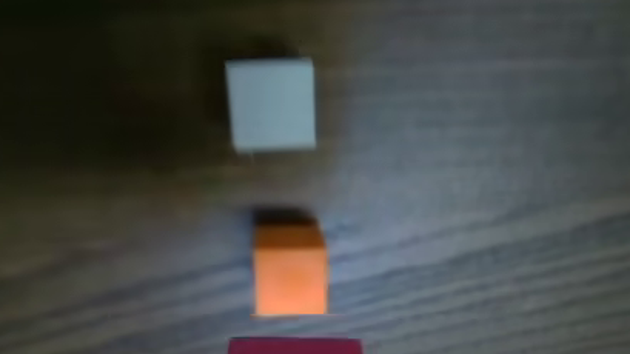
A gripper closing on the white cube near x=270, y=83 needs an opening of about 1 in.
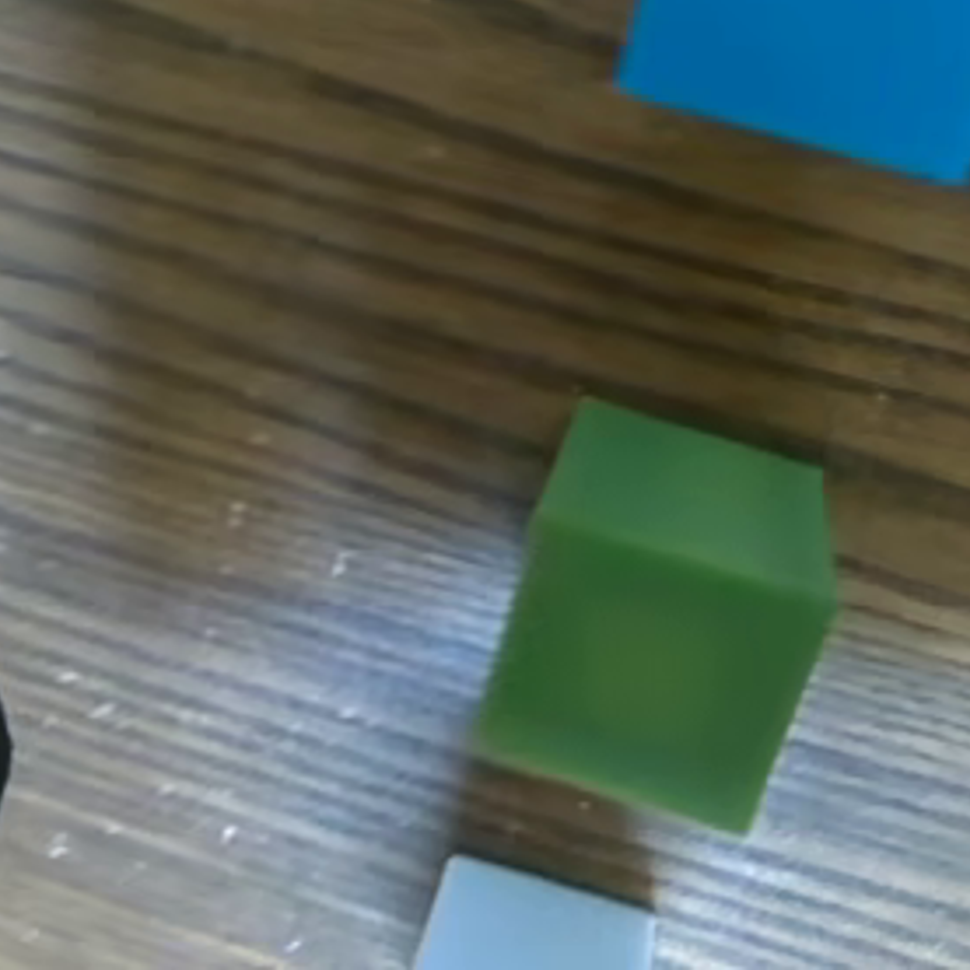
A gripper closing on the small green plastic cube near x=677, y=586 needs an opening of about 1 in.
